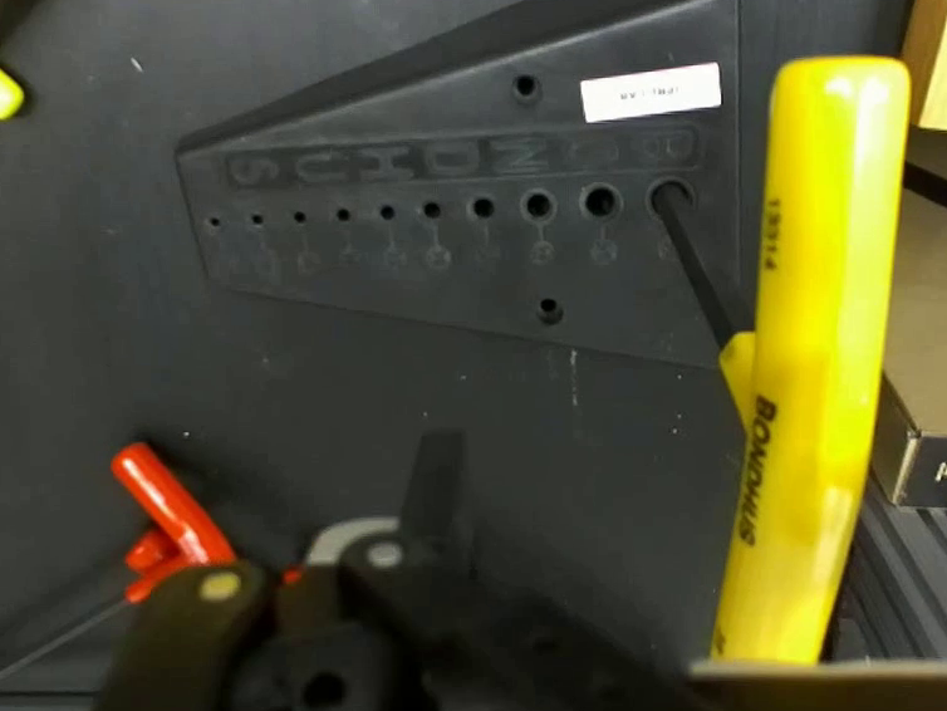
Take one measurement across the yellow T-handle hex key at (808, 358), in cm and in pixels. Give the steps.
True size: about 2.0 cm
Edges: (752, 353), (881, 366)
Size in the image = sqrt((881 - 752)^2 + (366 - 353)^2) = 130 px
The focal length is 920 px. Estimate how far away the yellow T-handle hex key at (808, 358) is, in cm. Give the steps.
Distance from the camera = focal length * true size / size in the image = 920 * 2.0 / 130 = 14.2 cm
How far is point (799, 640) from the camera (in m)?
0.158
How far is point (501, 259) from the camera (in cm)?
32.0
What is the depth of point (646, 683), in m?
0.086
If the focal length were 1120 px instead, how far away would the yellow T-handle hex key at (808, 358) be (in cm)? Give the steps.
Distance from the camera = focal length * true size / size in the image = 1120 * 2.0 / 130 = 17.2 cm
